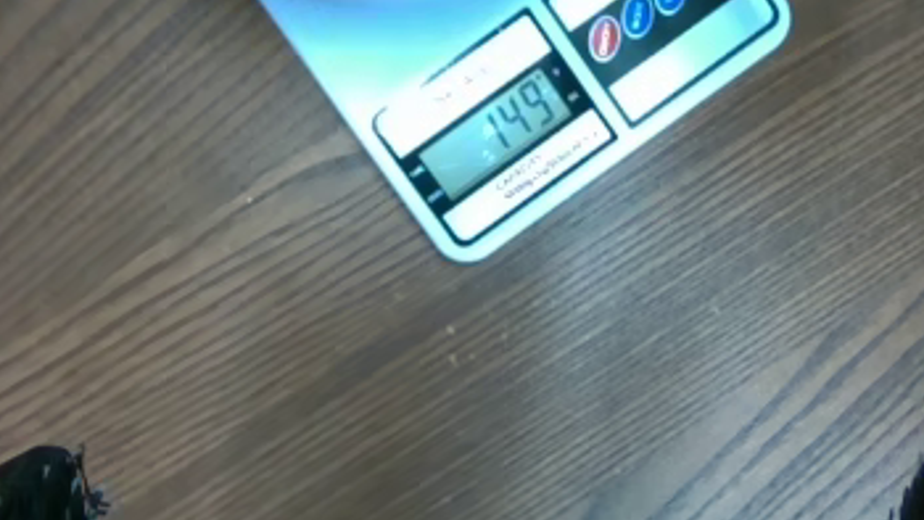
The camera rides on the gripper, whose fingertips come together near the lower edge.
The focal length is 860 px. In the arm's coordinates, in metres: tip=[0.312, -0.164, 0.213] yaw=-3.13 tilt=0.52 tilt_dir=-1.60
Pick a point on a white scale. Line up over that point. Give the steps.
White scale: at (531, 114)
Where the gripper would land: (493, 324)
Gap right in the image ≈ 0.013 m
Gap up in the image ≈ 0.075 m
Image right, in the arm's axes = (cos(yaw), sin(yaw)) = (cos(-3.13), sin(-3.13)) = (-1.000, -0.012)
Image up, in the arm's axes = (-sin(yaw), cos(yaw)) = (0.012, -1.000)
Move = gap right × image right + gap up × image up = 0.013 × (-1.000, -0.012) + 0.075 × (0.012, -1.000) = (-0.012, -0.075) m
Target = tip + move = (0.312, -0.164) + (-0.012, -0.075) = (0.300, -0.239) m
Distance to move = √((-0.012)² + (-0.075)²) = 0.076 m
Lined up before the move (within 0.02 m)? 0.076 ≥ 0.02, so no
